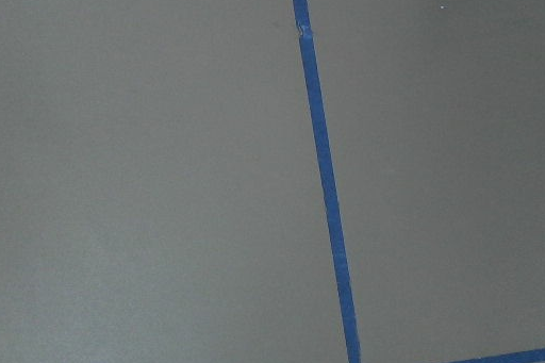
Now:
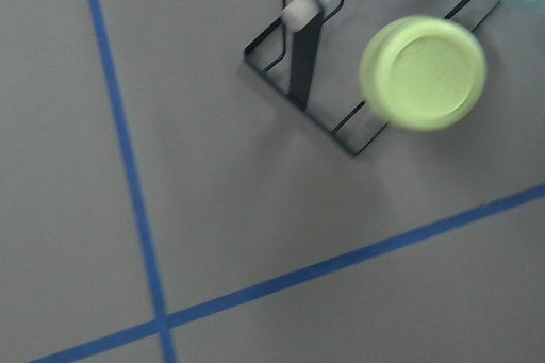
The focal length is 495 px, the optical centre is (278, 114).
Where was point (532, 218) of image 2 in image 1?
out of view
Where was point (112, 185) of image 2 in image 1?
out of view
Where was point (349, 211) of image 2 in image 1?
out of view
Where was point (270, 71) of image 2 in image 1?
out of view
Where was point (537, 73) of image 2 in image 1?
out of view
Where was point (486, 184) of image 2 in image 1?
out of view
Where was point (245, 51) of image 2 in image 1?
out of view
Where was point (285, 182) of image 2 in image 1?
out of view
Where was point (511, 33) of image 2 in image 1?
out of view
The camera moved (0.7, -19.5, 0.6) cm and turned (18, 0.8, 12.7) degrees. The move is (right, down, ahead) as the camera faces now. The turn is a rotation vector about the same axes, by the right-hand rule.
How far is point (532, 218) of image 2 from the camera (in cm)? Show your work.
In image 1: out of view, so can't triangulate
Depth ≈ 39.0 cm
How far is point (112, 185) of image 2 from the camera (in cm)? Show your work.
In image 1: out of view, so can't triangulate
Depth ≈ 40.4 cm
